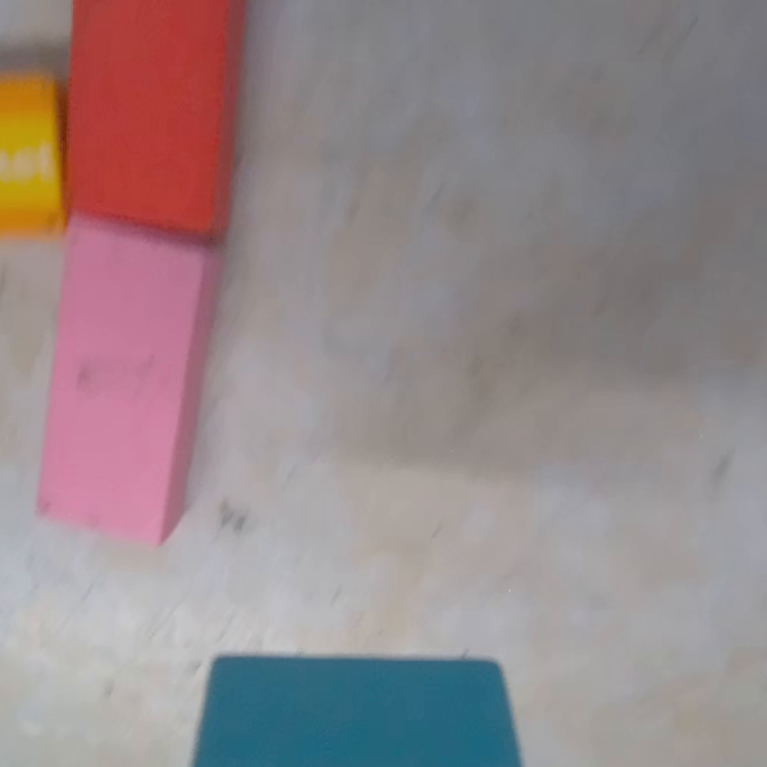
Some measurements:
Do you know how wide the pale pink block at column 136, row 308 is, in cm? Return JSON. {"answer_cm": 3.0}
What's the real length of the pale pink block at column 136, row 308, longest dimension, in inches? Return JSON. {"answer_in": 2.3}
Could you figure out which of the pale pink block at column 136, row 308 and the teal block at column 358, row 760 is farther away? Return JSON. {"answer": "pale pink block"}
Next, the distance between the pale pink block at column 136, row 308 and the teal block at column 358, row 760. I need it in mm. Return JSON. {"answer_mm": 106}
